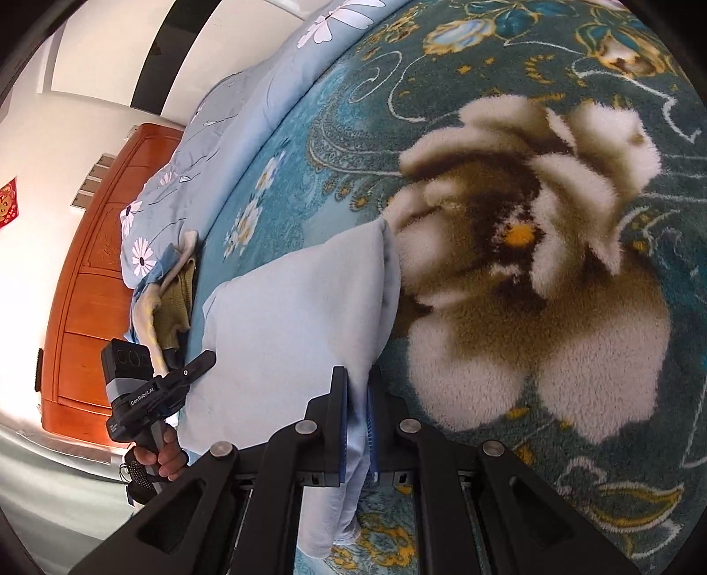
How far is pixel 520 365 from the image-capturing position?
7.7cm

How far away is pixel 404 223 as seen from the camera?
131mm

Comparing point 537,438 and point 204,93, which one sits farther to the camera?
point 204,93

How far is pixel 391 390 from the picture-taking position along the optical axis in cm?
11.6

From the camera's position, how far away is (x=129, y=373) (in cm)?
23.7

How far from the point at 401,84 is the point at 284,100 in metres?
0.29

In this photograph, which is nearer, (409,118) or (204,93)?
(409,118)

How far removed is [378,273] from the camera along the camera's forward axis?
0.379 ft

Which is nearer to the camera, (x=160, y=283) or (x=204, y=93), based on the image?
(x=160, y=283)

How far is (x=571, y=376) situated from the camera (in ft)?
0.20

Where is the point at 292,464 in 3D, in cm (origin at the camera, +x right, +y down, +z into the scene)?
(-1.6, 4.3, 6.2)

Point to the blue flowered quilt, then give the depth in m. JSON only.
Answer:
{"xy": [212, 146], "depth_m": 0.783}

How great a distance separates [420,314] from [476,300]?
2.6cm

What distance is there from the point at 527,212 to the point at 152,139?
1849 mm

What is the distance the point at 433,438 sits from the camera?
0.228 ft

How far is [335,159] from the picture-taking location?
0.21 m

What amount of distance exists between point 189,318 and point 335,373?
629 millimetres

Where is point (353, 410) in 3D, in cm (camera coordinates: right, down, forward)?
(0.0, 4.4, 10.6)
